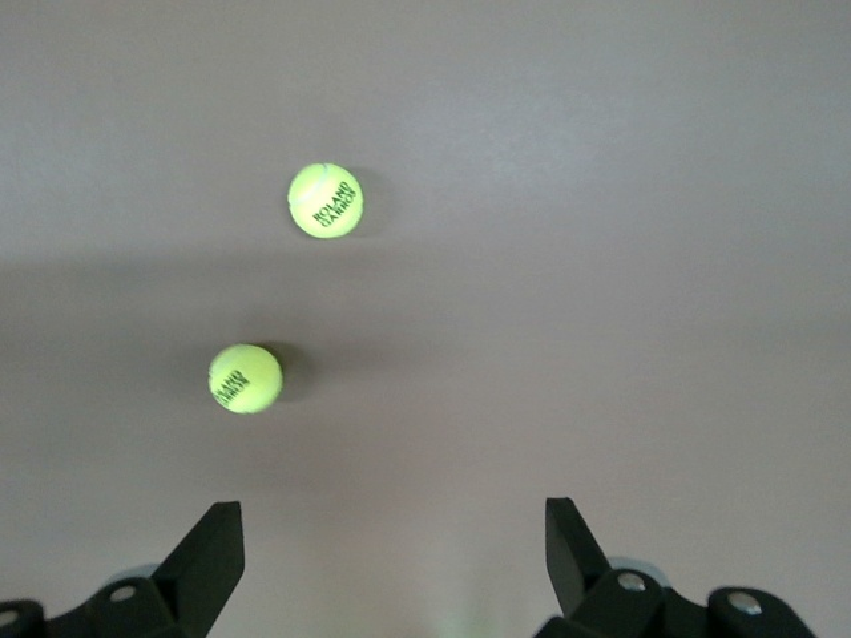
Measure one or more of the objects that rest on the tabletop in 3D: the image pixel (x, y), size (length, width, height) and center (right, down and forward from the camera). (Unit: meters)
yellow tennis ball: [243, 378], [0.064, 0.059, 0.059], [-0.176, 0.054, 0.519] m

